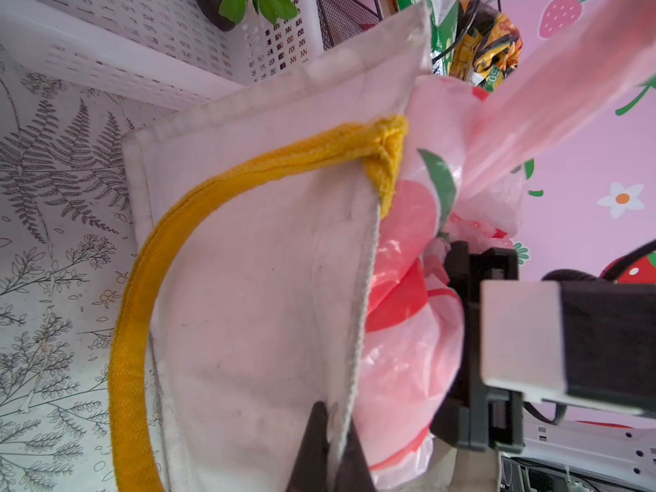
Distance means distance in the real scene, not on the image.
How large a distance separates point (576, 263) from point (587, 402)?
2.248 feet

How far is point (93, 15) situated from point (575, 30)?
0.332 m

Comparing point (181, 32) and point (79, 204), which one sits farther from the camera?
point (181, 32)

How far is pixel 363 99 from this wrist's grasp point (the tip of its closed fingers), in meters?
0.107

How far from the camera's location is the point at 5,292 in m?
0.180

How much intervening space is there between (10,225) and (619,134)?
86.1cm

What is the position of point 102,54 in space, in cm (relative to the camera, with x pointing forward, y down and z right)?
(15.7, -9.8, -12.4)

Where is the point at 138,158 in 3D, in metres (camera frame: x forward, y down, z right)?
(0.227, -0.066, -0.153)

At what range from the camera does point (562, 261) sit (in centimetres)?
59.4

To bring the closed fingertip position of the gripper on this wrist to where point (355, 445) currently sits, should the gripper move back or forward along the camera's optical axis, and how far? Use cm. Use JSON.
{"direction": "back", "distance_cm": 2.3}

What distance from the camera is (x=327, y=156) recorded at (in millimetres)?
86

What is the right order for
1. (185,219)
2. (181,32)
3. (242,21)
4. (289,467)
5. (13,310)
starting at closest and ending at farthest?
(289,467) → (185,219) → (13,310) → (181,32) → (242,21)

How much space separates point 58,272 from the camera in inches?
7.88

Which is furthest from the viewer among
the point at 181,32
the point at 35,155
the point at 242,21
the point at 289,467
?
the point at 242,21

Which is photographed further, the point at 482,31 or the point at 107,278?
the point at 482,31

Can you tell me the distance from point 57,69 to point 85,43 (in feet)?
0.261

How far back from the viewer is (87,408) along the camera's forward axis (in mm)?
197

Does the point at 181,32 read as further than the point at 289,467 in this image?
Yes

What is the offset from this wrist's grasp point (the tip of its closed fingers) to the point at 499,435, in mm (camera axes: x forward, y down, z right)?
(43, 35, 88)

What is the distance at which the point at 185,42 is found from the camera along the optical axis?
296 millimetres

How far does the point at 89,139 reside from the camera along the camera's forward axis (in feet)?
0.747

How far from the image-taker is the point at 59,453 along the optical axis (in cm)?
18.3

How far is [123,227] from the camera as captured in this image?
23.4cm

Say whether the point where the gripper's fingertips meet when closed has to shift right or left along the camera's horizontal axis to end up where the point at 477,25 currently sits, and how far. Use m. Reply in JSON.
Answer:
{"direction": "right", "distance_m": 0.206}

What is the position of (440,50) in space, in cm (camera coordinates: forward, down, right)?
(31.2, -20.1, 12.4)

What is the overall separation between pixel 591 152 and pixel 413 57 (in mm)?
684

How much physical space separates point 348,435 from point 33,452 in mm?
235
